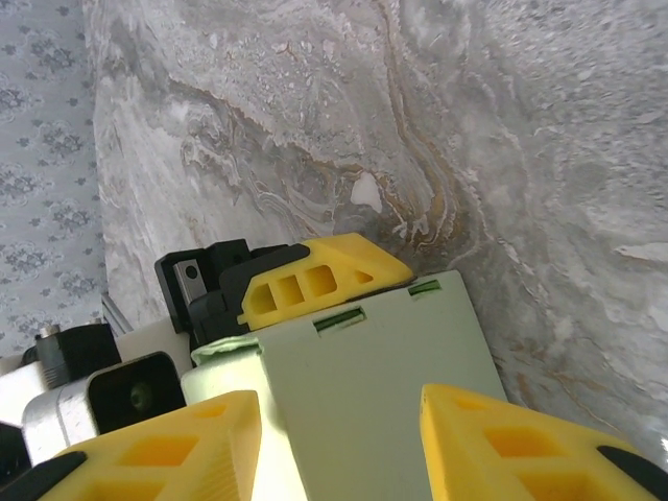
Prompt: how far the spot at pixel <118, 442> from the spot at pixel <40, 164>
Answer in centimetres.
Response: 65.2

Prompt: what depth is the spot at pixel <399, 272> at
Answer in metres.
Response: 0.147

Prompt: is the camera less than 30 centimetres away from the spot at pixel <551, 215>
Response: yes

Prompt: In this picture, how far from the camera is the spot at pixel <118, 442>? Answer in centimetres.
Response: 6.8

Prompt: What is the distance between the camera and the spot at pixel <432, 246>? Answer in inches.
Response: 7.0

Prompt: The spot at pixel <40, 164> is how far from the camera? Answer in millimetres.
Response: 573

